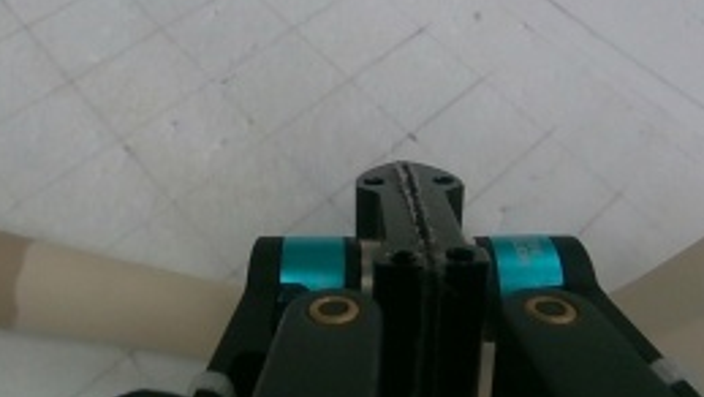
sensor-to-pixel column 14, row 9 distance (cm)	13.6
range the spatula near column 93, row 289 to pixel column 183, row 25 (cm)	6.6
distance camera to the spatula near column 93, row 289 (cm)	10.4
